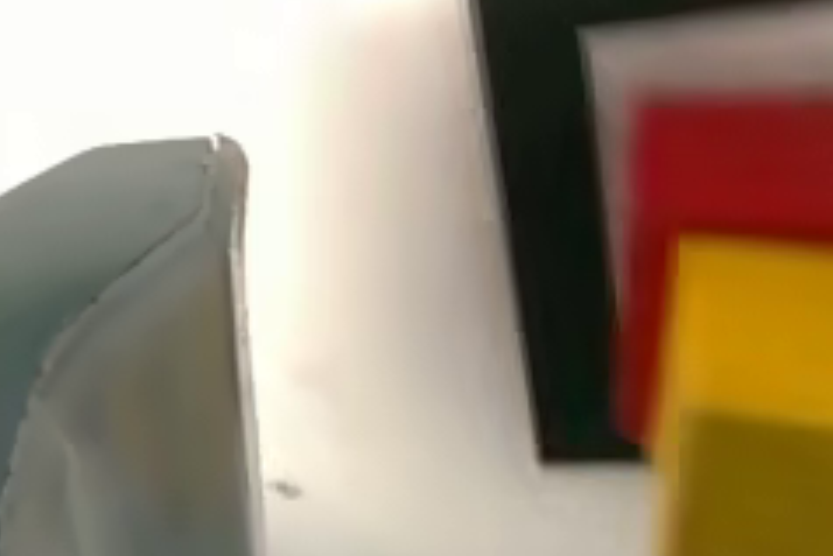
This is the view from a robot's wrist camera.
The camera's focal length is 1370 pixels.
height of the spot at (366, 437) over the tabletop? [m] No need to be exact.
0.00 metres
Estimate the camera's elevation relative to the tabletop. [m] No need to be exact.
0.21 metres
